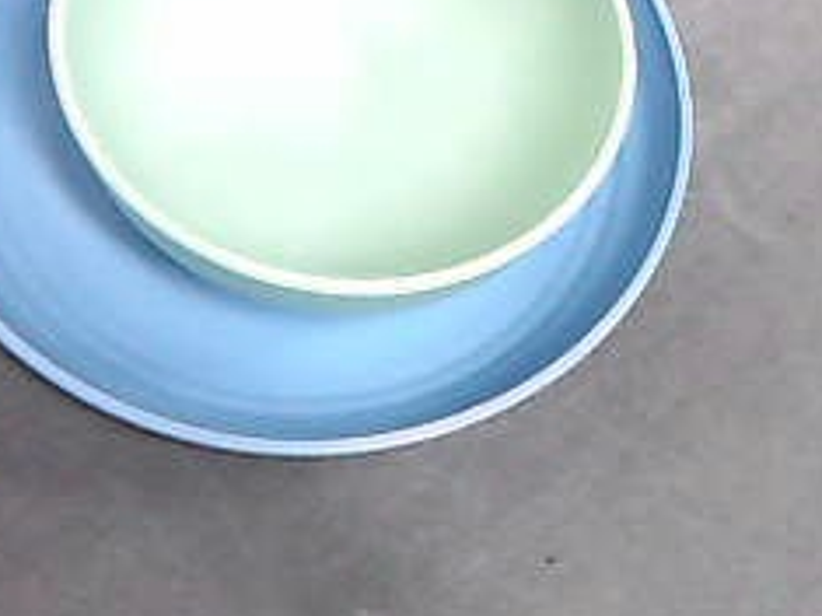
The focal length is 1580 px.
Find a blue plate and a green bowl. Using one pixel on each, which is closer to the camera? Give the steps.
Blue plate: pixel (194, 358), depth: about 38.0 cm
Green bowl: pixel (348, 68), depth: about 43.3 cm
Depths: 38.0 < 43.3
Answer: blue plate
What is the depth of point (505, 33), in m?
0.432
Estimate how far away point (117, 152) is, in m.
0.384
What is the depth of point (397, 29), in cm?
44.0
